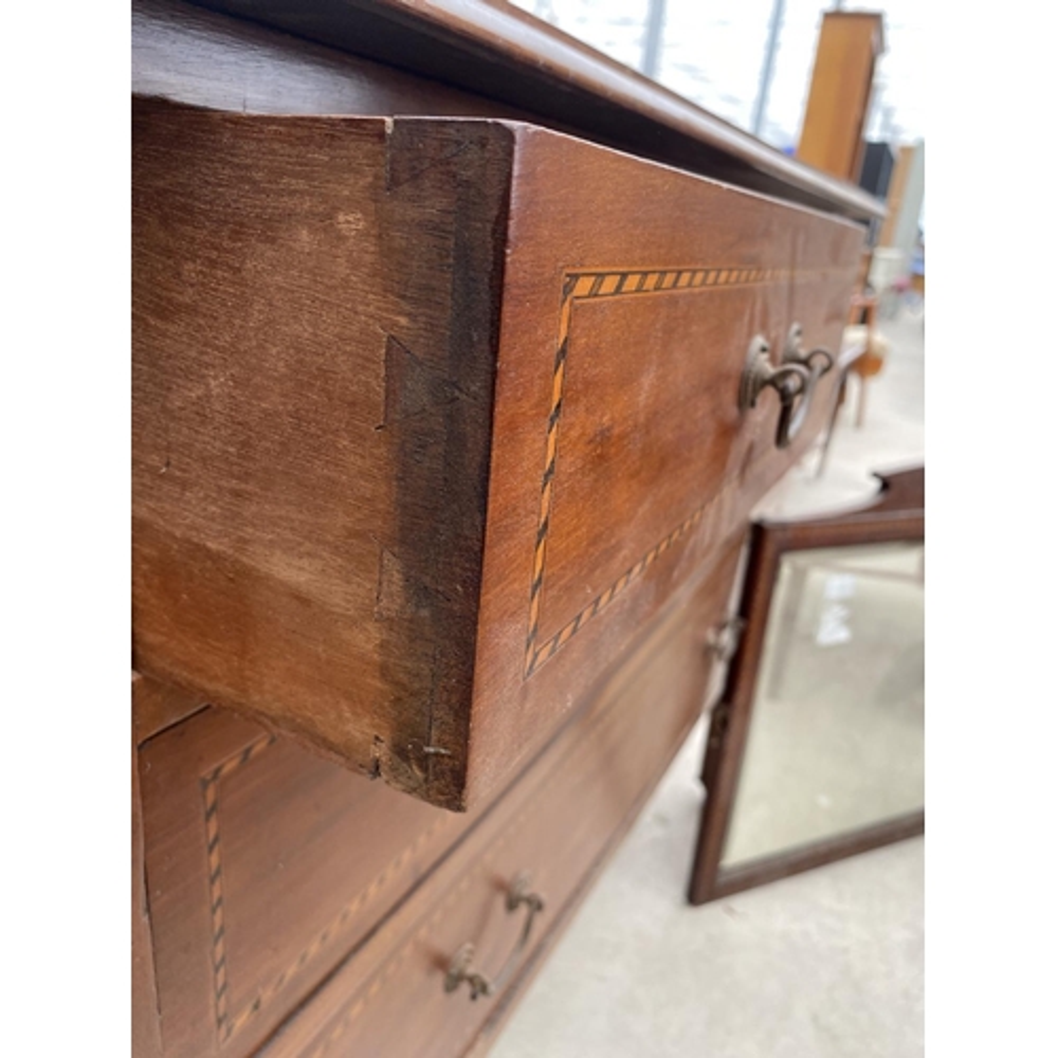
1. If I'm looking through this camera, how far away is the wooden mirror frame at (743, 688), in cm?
162.3
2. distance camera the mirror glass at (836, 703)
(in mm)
1866
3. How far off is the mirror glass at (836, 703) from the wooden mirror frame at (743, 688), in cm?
30.2
